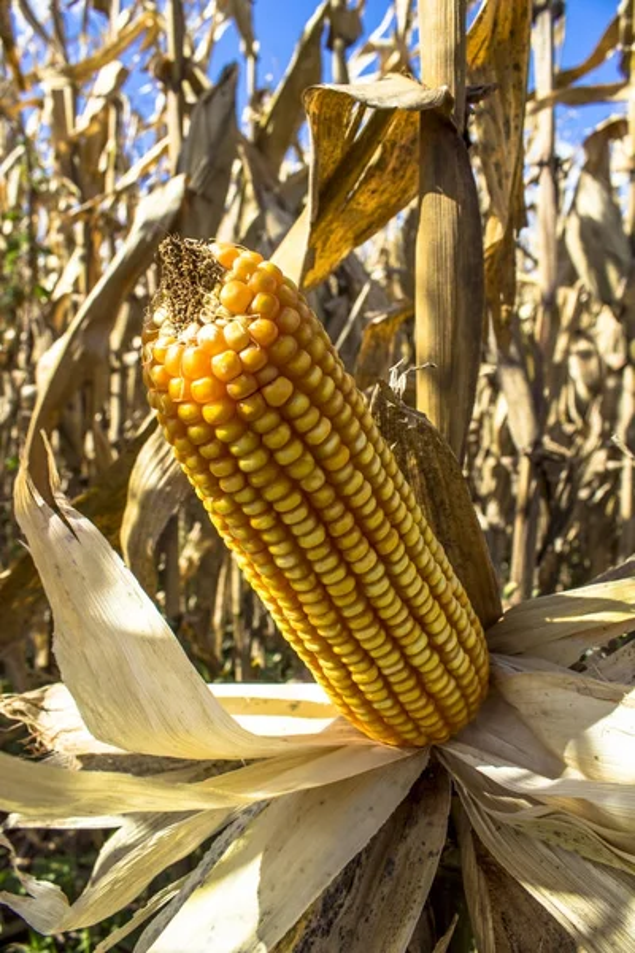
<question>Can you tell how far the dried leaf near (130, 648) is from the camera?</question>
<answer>Its depth is about 0.386 m.</answer>
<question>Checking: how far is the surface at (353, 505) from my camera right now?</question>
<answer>I'd say 0.389 m.</answer>
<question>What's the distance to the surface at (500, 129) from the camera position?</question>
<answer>The camera is 0.506 m from the surface at (500, 129).</answer>
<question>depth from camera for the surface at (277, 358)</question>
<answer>0.359 m from the camera.</answer>
